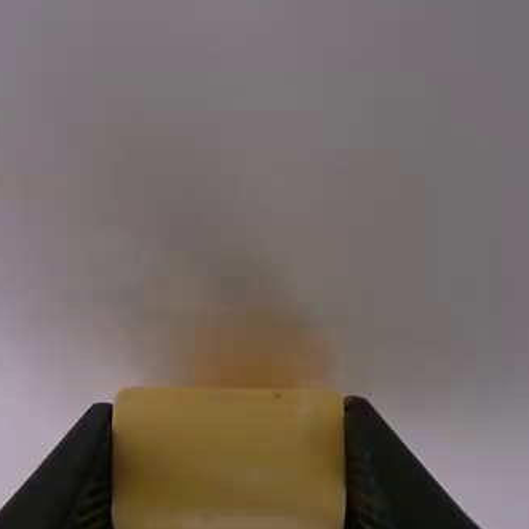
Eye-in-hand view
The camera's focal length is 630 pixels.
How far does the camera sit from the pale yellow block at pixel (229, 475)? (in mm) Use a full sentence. The camera is separated from the pale yellow block at pixel (229, 475) by 84mm.
